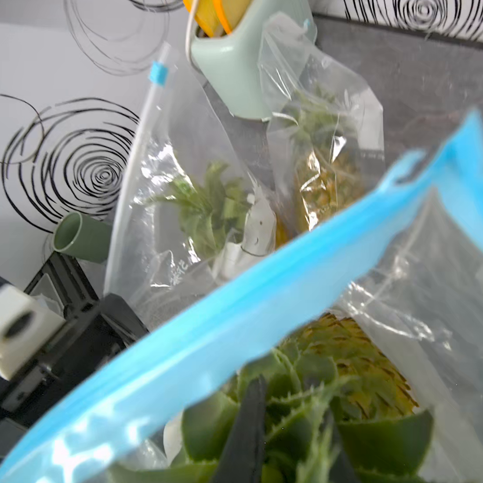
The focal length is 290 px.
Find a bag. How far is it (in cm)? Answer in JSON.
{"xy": [327, 124], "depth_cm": 36.0}
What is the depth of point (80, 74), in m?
0.58
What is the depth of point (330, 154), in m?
0.35
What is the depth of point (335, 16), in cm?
62.5
